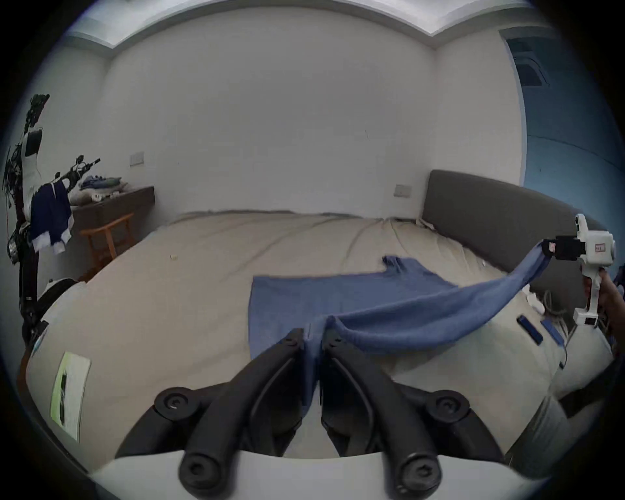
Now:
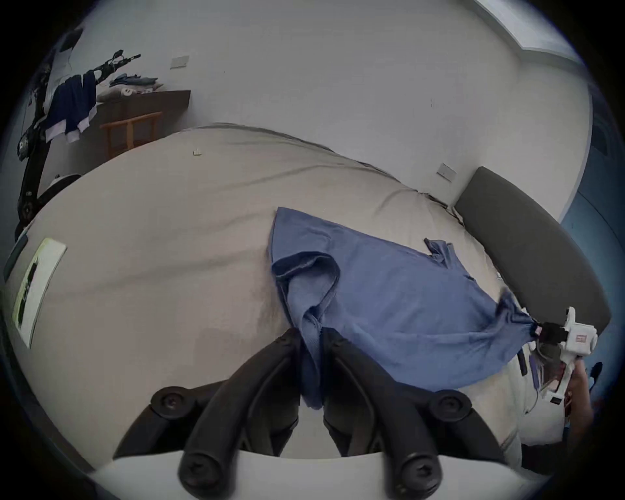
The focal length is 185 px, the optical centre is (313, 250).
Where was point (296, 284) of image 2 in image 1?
hidden
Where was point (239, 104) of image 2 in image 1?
[199, 192]
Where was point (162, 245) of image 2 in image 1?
[170, 352]
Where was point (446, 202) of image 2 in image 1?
[412, 217]
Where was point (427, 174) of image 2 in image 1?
[386, 200]
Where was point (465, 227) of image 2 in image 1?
[438, 232]
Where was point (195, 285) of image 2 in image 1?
[204, 378]
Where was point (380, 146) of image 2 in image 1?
[335, 193]
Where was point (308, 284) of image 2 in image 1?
hidden
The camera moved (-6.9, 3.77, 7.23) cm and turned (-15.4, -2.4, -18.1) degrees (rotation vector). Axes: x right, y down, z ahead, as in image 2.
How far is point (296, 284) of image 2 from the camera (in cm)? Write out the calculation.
Same point in image 1: hidden, so can't triangulate
Depth ≈ 23.2 cm
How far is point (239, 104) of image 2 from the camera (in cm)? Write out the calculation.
Same point in image 1: (199, 192)
Lens distortion: too large to triangulate
Depth ≈ 91.4 cm
